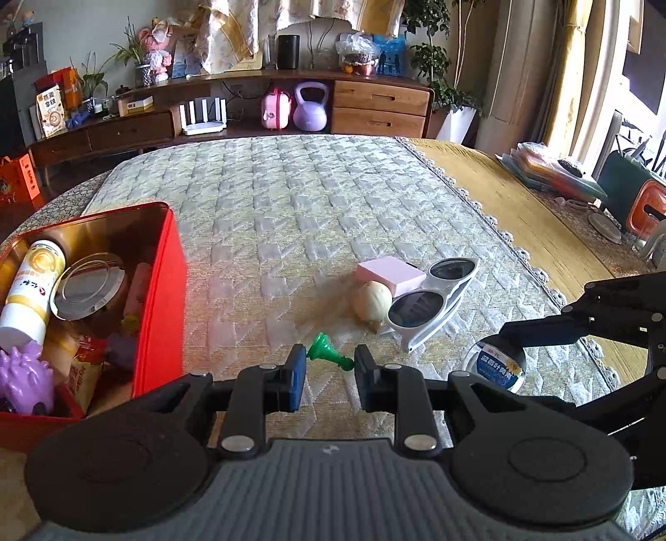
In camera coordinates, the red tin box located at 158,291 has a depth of 16 centimetres.
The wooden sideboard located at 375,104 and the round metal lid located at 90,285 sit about 155 centimetres from each other.
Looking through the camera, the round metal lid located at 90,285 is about 19 centimetres away.
